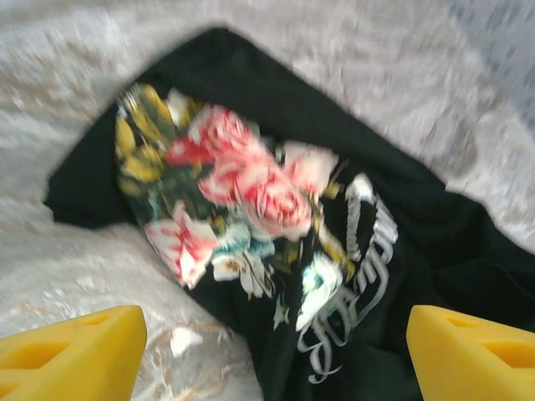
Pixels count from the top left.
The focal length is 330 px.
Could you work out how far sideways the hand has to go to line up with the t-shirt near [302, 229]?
right by 0.6 inches
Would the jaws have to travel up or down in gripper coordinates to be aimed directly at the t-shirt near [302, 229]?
down
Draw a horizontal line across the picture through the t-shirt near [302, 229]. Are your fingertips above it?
no
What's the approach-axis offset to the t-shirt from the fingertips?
around 4.1 inches
